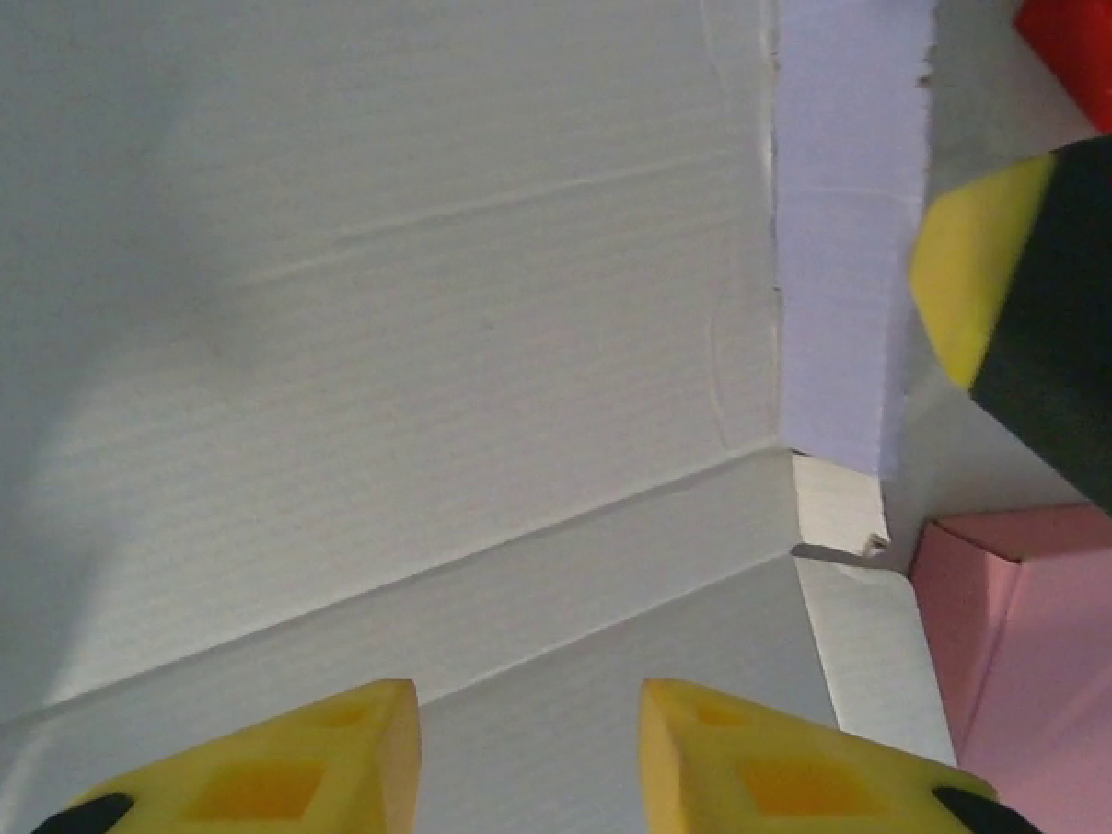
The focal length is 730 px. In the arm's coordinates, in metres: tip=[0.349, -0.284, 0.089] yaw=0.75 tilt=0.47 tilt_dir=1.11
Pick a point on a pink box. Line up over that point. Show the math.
Pink box: at (1019, 590)
Spot straight below the gripper: (387, 529)
Gap right in the image ≈ 0.171 m
Gap up in the image ≈ -0.039 m
Image right, in the arm's axes = (cos(yaw), sin(yaw)) = (cos(0.75), sin(0.75)) = (0.732, 0.682)
Image up, in the arm's axes = (-sin(yaw), cos(yaw)) = (-0.682, 0.732)
Move = gap right · image right + gap up · image up = 0.171 · (0.732, 0.682) + (-0.039) · (-0.682, 0.732) = (0.152, 0.088) m
Goal = tip + move = (0.349, -0.284) + (0.152, 0.088) = (0.501, -0.196) m
Distance to move = √(0.152² + 0.088²) = 0.176 m
Lined up to begin with (within 0.02 m)? 0.176 ≥ 0.02, so no
